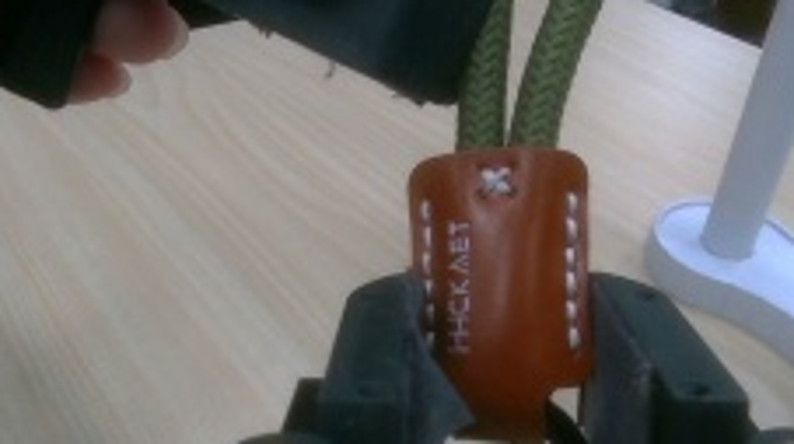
need width of the brown leather tag at (498, 201)
Answer in a sentence.
It's about 2.0 cm across.
wondering how long the brown leather tag at (498, 201) is
Answer in a sentence.
It comes to about 3.4 cm.
